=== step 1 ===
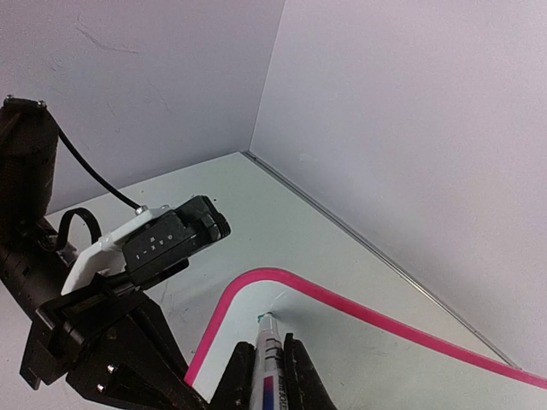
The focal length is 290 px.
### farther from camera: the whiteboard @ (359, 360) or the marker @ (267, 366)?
the whiteboard

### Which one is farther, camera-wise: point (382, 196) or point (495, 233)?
point (382, 196)

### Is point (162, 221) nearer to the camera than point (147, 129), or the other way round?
point (162, 221)

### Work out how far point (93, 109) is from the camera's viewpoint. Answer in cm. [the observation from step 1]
roughly 40.8 cm

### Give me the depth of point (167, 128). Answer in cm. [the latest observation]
roughly 54.7 cm

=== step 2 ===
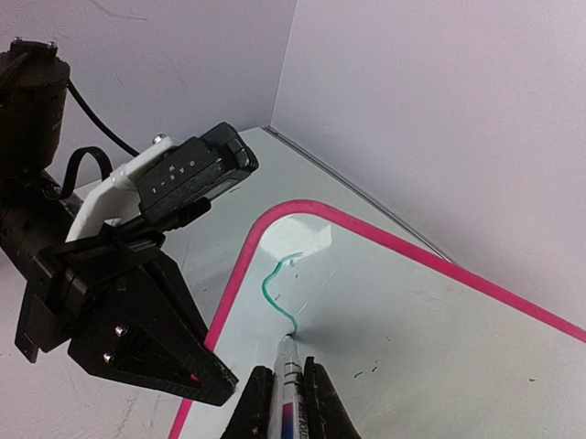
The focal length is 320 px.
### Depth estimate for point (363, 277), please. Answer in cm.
roughly 13.2 cm

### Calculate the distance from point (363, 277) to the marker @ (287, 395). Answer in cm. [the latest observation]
roughly 7.1 cm

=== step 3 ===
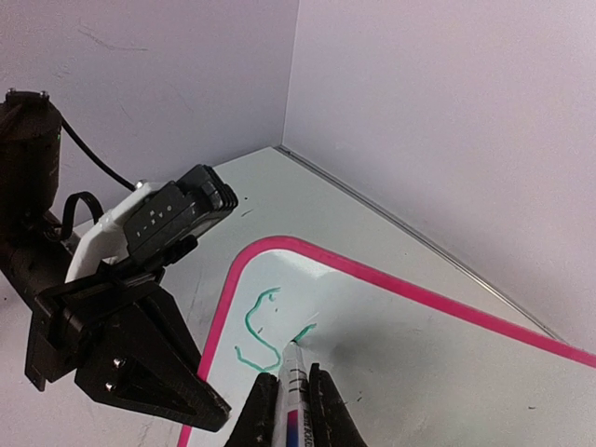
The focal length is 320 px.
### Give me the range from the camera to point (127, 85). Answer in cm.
roughly 43.9 cm

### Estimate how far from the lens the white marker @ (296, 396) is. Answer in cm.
roughly 7.5 cm

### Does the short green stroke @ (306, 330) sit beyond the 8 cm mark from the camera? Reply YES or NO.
YES

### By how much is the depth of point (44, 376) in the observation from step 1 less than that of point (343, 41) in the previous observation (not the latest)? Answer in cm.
43.4 cm

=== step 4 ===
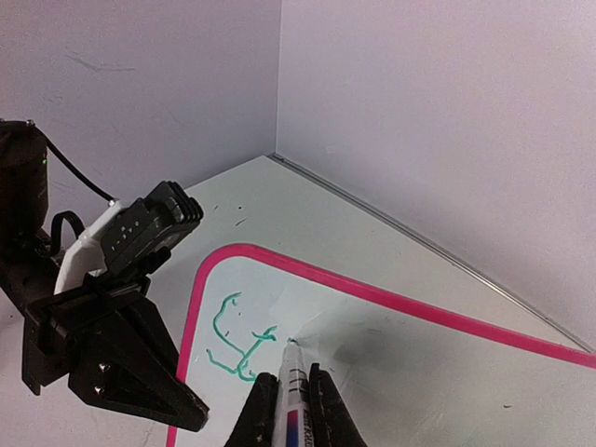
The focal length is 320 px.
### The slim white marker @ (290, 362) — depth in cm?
roughly 10.2 cm

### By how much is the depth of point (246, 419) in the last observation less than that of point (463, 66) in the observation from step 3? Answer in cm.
33.3 cm

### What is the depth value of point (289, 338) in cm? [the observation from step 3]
roughly 14.2 cm

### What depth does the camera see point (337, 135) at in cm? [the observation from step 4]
roughly 63.7 cm

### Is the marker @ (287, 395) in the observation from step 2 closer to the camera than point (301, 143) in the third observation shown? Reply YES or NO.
YES

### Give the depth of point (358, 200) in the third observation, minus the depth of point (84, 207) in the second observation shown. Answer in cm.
49.1 cm

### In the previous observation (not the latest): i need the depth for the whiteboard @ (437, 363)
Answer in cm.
roughly 12.3 cm

